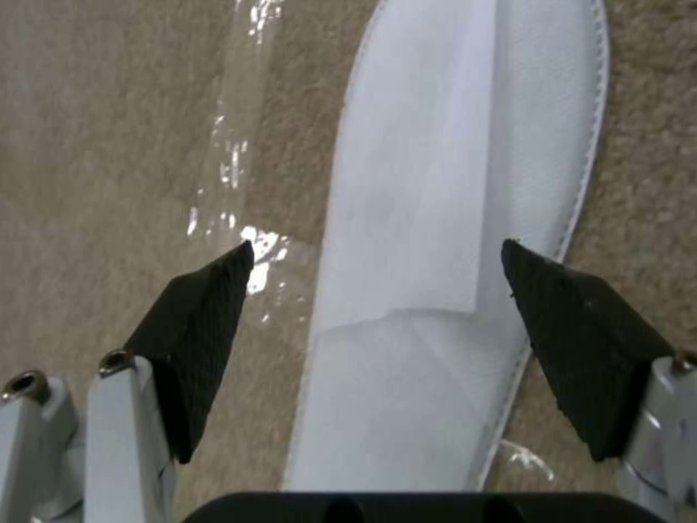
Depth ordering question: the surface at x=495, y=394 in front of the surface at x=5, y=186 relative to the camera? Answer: Yes.
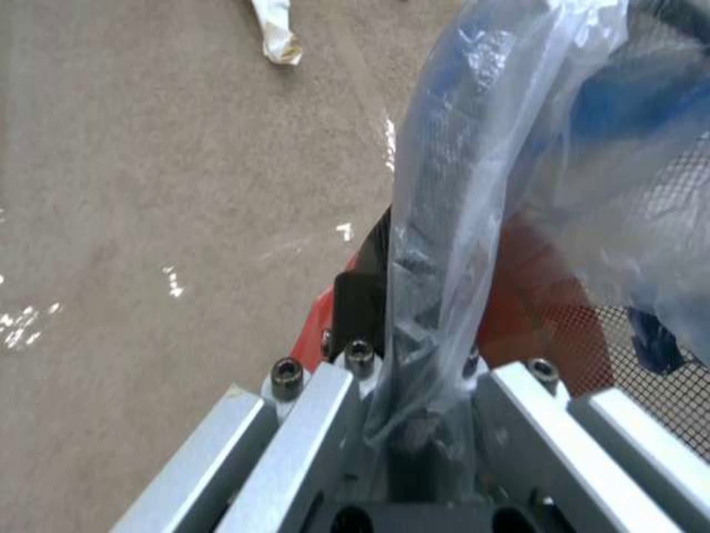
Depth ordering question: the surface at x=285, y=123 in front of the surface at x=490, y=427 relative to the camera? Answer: No.
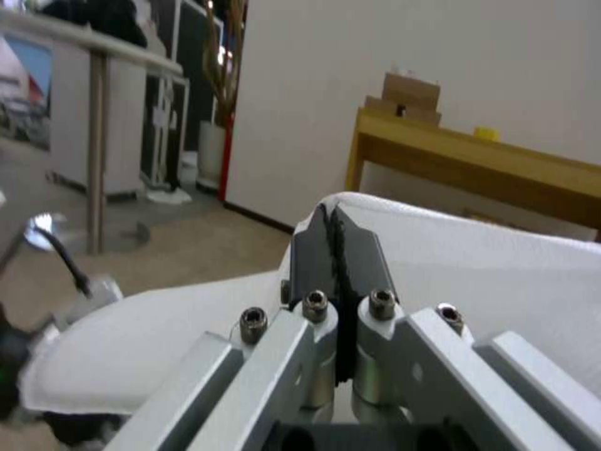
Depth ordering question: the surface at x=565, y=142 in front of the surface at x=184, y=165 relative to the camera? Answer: Yes.
